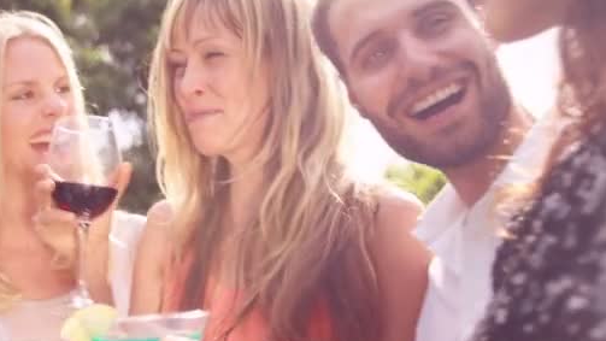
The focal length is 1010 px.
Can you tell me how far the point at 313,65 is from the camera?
1.17 meters

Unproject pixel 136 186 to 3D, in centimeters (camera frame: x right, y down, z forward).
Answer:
(-44, 4, 265)

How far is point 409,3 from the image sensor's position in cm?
85

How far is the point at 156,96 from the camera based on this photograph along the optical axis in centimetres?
120

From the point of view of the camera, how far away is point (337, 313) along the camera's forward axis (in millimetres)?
1065

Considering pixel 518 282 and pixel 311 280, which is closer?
pixel 518 282

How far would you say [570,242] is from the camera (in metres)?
0.62

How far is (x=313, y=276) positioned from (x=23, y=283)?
27.2 inches

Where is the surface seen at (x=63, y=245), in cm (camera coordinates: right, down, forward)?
(-39, 12, 162)

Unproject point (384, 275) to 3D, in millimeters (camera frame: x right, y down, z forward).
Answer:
(87, 112, 1076)

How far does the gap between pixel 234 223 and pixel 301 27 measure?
25cm

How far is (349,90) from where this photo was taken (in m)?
0.90

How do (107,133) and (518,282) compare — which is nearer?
(518,282)

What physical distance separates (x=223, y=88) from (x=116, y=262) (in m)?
0.41

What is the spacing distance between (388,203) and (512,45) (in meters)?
0.40

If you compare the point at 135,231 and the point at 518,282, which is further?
the point at 135,231

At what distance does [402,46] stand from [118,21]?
2.83m

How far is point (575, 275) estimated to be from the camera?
2.00 ft

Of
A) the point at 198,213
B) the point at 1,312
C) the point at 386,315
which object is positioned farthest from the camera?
the point at 1,312

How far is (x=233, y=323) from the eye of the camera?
1115 mm

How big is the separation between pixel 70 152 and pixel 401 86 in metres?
0.57

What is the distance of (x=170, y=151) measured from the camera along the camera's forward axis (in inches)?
48.4

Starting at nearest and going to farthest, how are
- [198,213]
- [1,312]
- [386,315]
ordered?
[386,315] < [198,213] < [1,312]
